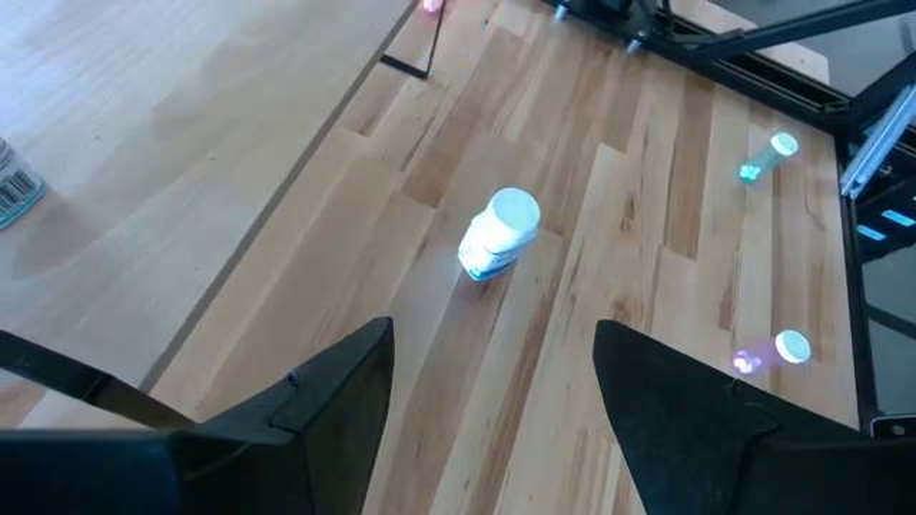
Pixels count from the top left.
**Question:** Seen from the reverse side of a transparent slide of this photo, which side of the white bottle near column 501, row 233 is the white cap near column 793, row 348 on: right or left?
**Answer:** left

**Question:** If the image were flipped only top to bottom, which side of the white cap near column 793, row 348 would the white bottle near column 501, row 233 be on, left or right?
**Answer:** left

